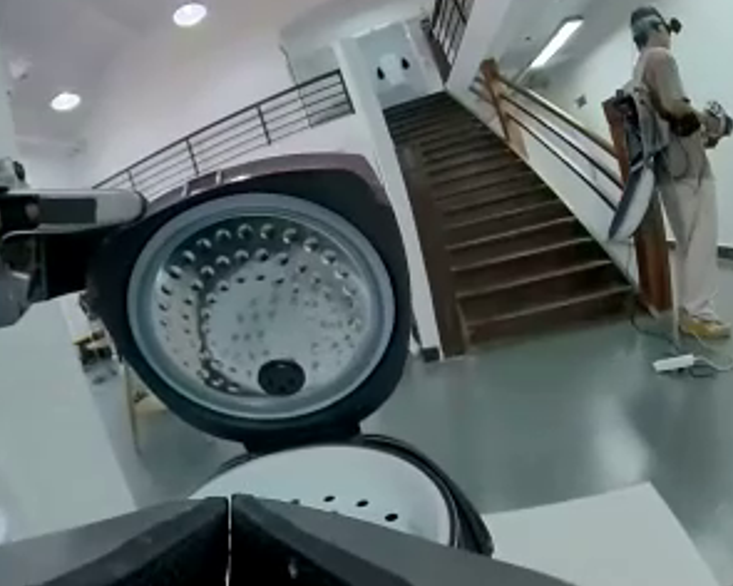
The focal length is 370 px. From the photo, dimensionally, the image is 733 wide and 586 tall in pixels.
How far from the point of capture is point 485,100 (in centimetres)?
441.8

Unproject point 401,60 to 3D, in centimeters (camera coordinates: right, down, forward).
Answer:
(86.4, -429.4, 672.6)

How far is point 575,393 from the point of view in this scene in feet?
5.681

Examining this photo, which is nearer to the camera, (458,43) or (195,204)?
(195,204)

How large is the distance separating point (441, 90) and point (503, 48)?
2.501 meters

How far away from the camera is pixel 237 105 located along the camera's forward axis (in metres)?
6.178

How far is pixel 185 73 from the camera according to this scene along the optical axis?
232.96 inches

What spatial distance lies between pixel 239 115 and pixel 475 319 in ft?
18.491

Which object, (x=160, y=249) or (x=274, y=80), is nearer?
(x=160, y=249)

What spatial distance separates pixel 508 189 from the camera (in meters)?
3.587

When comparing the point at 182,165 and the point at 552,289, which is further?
the point at 182,165

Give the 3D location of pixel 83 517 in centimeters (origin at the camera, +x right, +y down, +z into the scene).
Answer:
(-60.4, 52.5, 59.5)

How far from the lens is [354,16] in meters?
6.113

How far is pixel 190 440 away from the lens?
1.994 meters

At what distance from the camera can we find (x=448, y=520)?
23.7cm

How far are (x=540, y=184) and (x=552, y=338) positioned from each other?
68.27 inches

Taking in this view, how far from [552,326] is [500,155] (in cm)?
227.7

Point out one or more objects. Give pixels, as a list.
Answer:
- lid [257,304]
